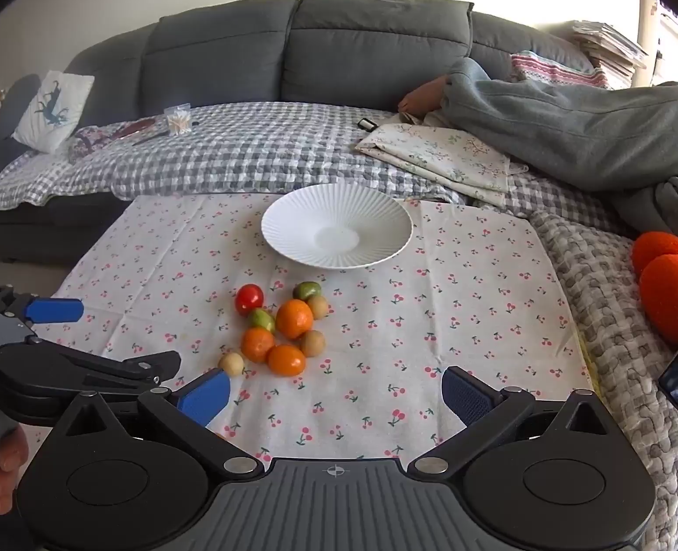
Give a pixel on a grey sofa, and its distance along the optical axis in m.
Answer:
[336,46], 0.856 m

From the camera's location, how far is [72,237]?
2.322 ft

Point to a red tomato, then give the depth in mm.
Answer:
(249, 297), 369 mm

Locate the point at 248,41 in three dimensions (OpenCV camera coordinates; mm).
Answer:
(-305, -810, 878)

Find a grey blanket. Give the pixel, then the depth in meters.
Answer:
[576,120], 0.481 meters

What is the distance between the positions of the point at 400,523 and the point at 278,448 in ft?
0.854

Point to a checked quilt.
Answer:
(248, 155)

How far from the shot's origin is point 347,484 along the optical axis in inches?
1.98

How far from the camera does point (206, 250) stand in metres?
0.479

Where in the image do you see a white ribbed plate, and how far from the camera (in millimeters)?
(283, 233), 462 millimeters

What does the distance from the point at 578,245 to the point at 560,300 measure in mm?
121

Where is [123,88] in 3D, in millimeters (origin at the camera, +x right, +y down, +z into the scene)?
(-866, -776, 946)

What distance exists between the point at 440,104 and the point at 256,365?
29.80 inches

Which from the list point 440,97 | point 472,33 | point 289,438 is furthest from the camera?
point 472,33

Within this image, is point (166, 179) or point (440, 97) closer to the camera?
point (166, 179)

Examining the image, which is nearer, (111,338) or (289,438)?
(289,438)

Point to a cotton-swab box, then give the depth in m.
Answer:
[178, 119], 0.704 m

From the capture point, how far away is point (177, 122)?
0.707m

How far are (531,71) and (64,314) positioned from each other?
1.014 metres

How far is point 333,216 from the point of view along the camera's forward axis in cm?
52.0

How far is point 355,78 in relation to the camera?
2.862ft

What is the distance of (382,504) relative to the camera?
0.148 ft

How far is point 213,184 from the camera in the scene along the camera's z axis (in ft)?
1.942
